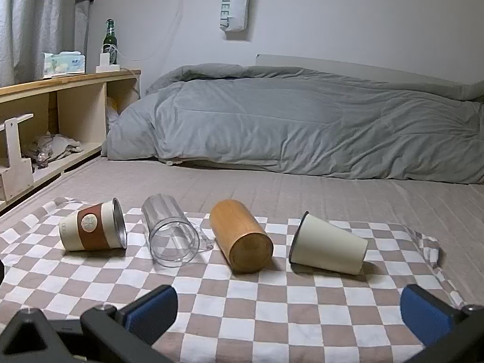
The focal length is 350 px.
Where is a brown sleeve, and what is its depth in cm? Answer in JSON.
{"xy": [93, 231], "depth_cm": 46.6}
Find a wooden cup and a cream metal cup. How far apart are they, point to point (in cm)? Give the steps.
Wooden cup: at (241, 236), depth ≈ 46.9 cm
Cream metal cup: at (327, 240), depth ≈ 48.8 cm
Gap in the image plane ≈ 12.1 cm
Depth gap = 48.8 − 46.9 = 1.9 cm
Total distance = √(gap in the image plane² + depth gap²) = √(12.1² + 1.9²) = 12.2 cm
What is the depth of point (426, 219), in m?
0.904
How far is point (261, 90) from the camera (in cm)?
132.1
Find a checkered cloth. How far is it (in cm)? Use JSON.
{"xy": [285, 321], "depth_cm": 40.1}
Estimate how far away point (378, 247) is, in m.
0.586
